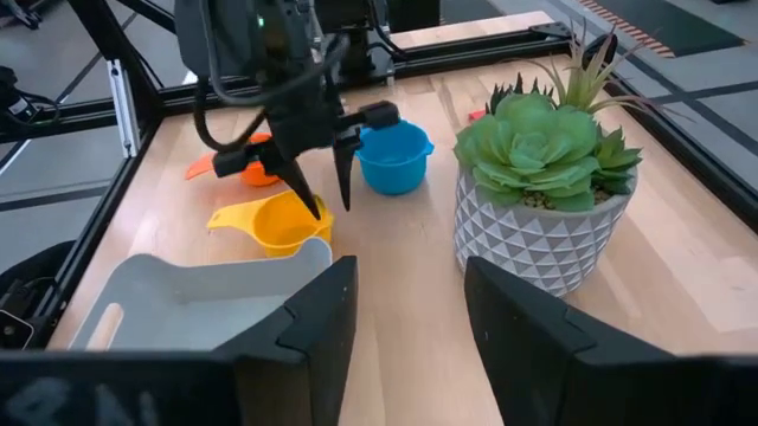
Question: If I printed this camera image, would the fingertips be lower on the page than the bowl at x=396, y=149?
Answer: Yes

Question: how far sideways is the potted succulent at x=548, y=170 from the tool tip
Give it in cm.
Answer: Right: 10.3 centimetres

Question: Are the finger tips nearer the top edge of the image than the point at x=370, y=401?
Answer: Yes

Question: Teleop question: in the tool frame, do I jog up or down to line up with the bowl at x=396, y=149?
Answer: Down

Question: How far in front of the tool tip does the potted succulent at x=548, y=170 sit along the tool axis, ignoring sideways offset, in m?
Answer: About 0.154 metres

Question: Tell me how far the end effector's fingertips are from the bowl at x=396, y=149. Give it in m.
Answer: About 0.385 metres

